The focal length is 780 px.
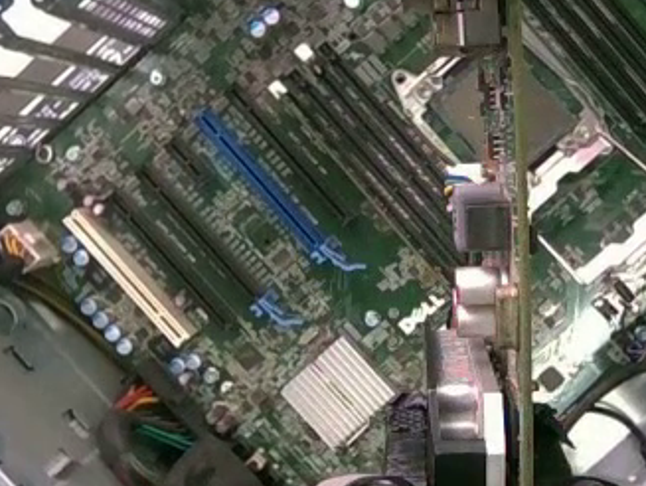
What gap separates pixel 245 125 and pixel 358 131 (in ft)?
0.19

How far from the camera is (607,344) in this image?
1.277 ft

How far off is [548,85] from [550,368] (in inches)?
5.72

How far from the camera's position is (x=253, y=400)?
41.6 cm

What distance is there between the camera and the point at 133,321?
16.53 inches

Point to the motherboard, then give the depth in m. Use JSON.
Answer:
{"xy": [301, 10], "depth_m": 0.393}

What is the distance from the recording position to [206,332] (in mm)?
416

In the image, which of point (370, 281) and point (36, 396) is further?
point (370, 281)

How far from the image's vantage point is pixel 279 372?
413 millimetres

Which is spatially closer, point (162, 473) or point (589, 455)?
point (162, 473)

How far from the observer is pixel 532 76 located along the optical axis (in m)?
0.38

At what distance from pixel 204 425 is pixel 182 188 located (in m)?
0.12

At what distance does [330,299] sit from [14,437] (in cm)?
15.3

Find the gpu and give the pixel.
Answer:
[486,210]

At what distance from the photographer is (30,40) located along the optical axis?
1.051 ft

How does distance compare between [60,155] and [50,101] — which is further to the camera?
[60,155]

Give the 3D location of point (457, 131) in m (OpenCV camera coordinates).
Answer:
(0.068, -0.056, 0.388)

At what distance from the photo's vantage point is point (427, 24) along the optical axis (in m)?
0.39

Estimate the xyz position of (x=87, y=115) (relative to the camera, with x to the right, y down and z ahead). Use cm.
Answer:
(-11.9, -6.6, 41.5)
